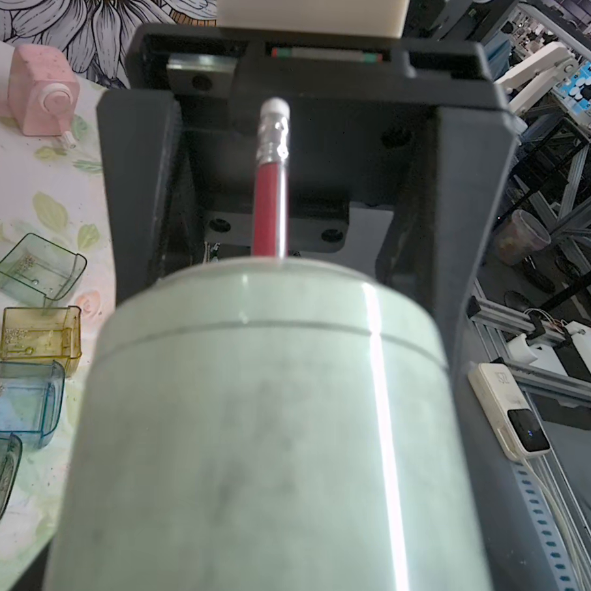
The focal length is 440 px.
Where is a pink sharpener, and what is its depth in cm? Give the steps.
Pixel: (41, 75)
Opposite edges: (8, 90), (77, 97)
Size in pixels = √((77 - 8)² + (97 - 90)²) = 69 px
Real size ≈ 8.2 cm
Depth = focal length · real size / size in pixels = 440 · 8.2 / 69 = 52.3 cm
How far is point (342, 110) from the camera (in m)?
0.113
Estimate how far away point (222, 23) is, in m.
0.139
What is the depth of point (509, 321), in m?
0.817
